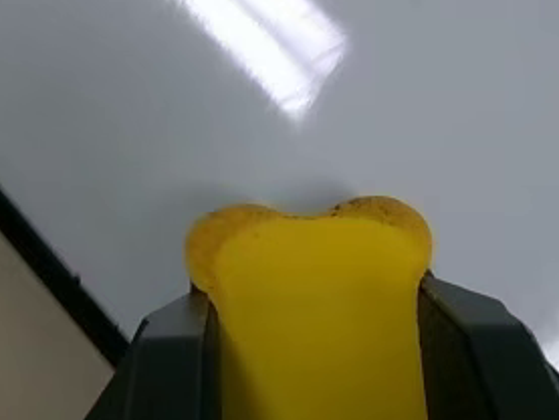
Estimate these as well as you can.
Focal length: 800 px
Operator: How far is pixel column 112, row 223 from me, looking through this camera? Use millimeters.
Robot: 116
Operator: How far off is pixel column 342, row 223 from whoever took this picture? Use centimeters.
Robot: 10.0
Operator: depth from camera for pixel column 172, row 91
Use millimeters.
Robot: 118
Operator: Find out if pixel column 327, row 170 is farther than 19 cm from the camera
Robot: no
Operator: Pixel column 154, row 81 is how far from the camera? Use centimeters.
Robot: 11.8
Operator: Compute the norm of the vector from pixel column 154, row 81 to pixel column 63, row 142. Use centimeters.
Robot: 1.6
